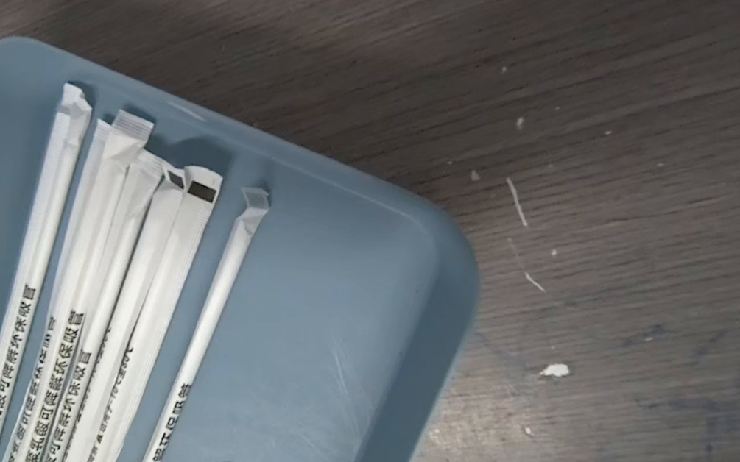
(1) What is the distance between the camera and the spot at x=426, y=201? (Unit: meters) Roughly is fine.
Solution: about 0.18 meters
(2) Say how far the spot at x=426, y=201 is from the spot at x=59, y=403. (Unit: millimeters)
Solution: about 179 millimeters
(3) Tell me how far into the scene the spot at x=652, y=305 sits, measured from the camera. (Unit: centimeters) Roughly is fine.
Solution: about 18 centimeters
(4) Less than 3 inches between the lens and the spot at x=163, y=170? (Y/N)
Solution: N
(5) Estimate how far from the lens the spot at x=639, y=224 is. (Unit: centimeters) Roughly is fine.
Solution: about 18 centimeters
